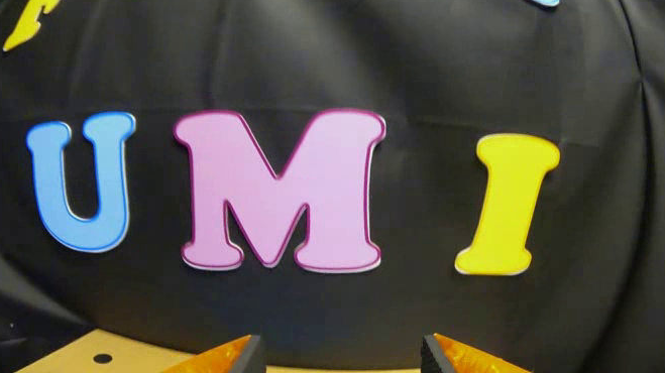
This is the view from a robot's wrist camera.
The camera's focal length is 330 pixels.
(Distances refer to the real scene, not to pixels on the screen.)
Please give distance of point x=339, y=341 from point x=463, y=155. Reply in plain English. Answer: Between point x=339, y=341 and point x=463, y=155, the distance is 469mm.
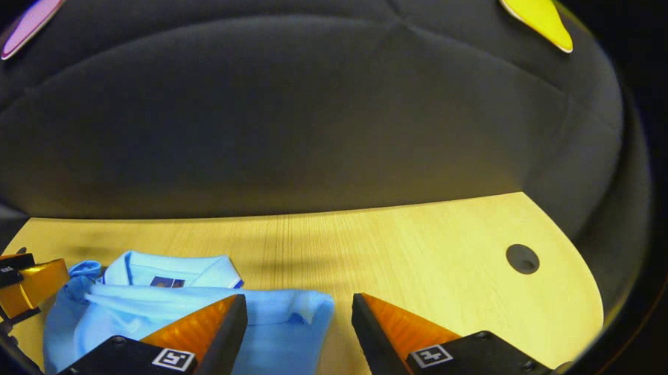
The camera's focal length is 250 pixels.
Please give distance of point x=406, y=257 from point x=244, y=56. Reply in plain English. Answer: Between point x=406, y=257 and point x=244, y=56, the distance is 259mm.
